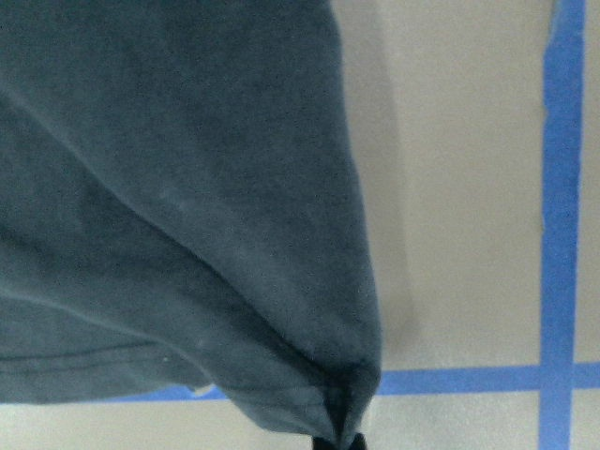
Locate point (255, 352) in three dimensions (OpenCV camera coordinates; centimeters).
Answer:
(-1.4, 3.9, 13.1)

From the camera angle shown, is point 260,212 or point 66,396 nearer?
point 260,212

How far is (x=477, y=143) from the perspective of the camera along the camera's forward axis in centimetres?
12.1

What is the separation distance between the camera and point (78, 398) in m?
0.16

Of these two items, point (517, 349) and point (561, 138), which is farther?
point (517, 349)

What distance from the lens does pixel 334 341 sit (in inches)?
5.11

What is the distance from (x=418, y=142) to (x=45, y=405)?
0.551ft

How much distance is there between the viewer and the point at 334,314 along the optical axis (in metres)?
0.13

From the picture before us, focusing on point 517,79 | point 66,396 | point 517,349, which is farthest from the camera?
point 66,396

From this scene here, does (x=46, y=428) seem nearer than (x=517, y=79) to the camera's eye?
No

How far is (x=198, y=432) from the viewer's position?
16.9 centimetres

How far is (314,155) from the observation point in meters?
0.12

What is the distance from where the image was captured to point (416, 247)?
133 millimetres

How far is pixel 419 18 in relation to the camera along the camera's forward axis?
0.373ft

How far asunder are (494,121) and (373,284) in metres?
0.06

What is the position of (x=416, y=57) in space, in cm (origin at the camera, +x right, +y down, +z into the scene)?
(3.1, -4.5, 11.7)

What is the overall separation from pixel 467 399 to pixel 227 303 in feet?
0.28

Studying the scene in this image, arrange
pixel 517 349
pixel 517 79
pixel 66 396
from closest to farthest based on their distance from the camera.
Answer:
pixel 517 79 < pixel 517 349 < pixel 66 396

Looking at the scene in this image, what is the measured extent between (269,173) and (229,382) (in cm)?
6.6

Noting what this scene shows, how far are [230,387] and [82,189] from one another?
77mm

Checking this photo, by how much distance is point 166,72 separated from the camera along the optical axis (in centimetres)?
11.9

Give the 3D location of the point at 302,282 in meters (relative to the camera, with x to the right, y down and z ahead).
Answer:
(0.000, 0.017, 0.127)

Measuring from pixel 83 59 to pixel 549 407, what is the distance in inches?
7.03
